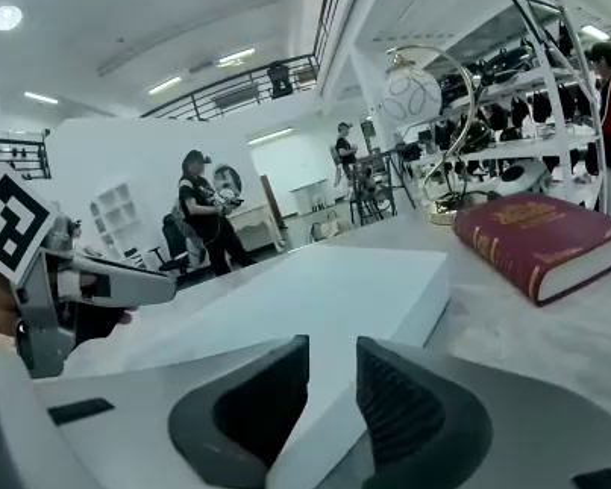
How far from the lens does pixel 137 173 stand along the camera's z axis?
10.691 feet

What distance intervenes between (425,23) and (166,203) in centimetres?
480.2

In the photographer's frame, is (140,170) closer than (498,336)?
No

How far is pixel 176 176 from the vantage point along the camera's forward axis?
336.9 cm

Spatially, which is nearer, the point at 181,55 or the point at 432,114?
the point at 432,114

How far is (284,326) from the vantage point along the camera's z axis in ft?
0.732

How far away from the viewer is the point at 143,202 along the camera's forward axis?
3.372 metres

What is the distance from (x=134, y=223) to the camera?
339.0cm

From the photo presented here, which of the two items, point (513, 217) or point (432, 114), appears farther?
point (432, 114)

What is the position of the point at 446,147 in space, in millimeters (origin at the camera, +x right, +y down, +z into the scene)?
(1684, -1160, 2296)

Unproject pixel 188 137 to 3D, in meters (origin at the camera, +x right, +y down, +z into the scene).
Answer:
(-1.902, -1.682, 3.270)

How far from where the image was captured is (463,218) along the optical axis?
31.5 centimetres

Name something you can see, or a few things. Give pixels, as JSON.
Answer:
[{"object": "white box", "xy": [293, 289]}]

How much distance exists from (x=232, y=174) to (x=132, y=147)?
5.927 feet

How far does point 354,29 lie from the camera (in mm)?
1956

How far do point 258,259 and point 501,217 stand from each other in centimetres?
331.9

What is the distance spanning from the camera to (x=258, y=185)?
3526 millimetres

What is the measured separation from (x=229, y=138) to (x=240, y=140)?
0.569ft
